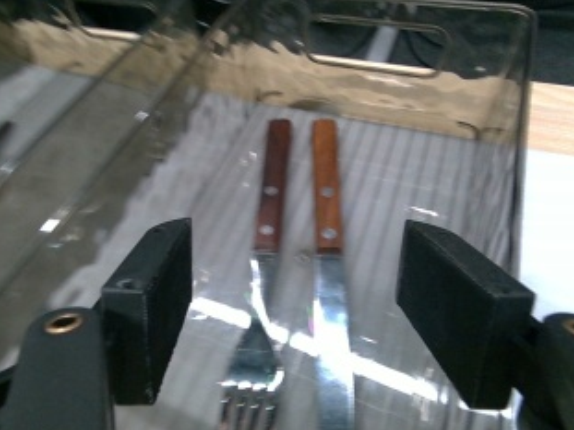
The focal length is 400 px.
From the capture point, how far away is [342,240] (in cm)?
21.2

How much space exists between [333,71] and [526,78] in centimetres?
12.1

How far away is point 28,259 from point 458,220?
8.00 inches

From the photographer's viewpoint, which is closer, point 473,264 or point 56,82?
point 473,264

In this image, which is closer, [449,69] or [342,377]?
[342,377]

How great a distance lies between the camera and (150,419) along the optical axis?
6.67 inches

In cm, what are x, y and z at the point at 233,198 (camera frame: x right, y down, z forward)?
(-3.2, -1.0, 24.0)

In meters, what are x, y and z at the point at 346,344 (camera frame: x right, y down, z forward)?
(0.026, 0.059, 0.184)

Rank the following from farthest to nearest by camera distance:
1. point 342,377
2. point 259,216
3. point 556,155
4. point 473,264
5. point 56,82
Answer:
1. point 56,82
2. point 556,155
3. point 259,216
4. point 342,377
5. point 473,264

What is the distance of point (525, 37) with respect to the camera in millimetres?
206

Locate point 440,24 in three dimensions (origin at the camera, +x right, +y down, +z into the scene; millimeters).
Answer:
(83, -104, 225)

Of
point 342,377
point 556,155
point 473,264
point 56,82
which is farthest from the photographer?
point 56,82

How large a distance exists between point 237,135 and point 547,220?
0.622ft

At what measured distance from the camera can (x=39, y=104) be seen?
12.21 inches

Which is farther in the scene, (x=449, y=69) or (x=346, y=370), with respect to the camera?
(x=449, y=69)

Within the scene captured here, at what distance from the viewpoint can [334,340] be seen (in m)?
0.185

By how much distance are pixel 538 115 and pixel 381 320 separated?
189mm

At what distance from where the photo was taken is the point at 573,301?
0.201 meters

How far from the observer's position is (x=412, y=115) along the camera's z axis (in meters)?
0.266

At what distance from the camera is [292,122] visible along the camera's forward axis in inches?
10.88

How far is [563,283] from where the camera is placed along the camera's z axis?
0.207 metres

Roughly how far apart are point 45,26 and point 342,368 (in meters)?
0.342

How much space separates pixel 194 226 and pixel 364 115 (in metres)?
0.135
